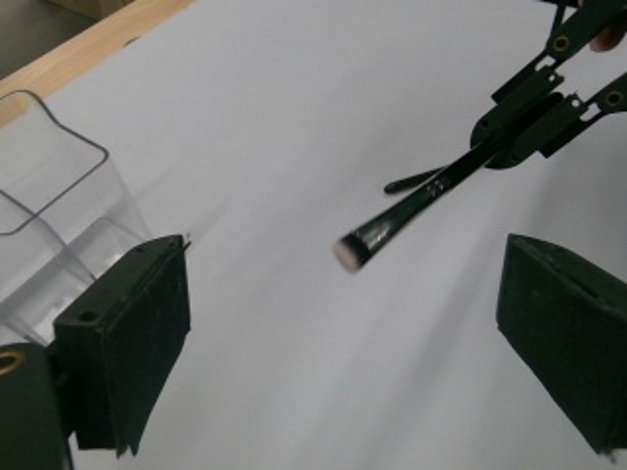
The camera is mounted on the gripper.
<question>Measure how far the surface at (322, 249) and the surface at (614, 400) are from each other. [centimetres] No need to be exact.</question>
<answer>21 centimetres</answer>
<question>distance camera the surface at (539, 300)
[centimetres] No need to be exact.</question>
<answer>8 centimetres</answer>
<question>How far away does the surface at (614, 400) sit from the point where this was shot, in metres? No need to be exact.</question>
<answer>0.07 metres</answer>
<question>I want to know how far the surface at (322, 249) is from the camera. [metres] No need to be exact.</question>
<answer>0.27 metres</answer>
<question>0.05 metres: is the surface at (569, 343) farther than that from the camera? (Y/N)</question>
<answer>Y</answer>
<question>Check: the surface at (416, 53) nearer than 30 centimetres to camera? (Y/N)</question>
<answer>N</answer>
